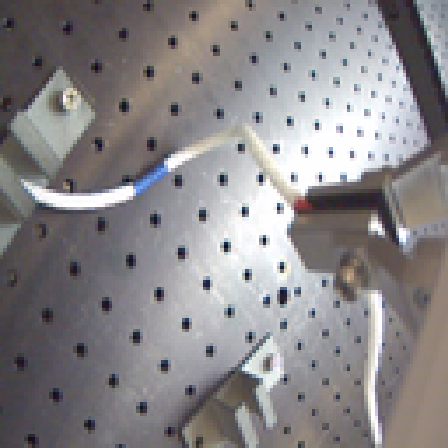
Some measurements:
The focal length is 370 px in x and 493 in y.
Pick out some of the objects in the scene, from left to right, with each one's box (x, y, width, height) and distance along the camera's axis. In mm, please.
- metal bracket: [0, 70, 94, 186], 143 mm
- white cable: [21, 178, 115, 32], 166 mm
- metal bracket: [182, 336, 102, 112], 216 mm

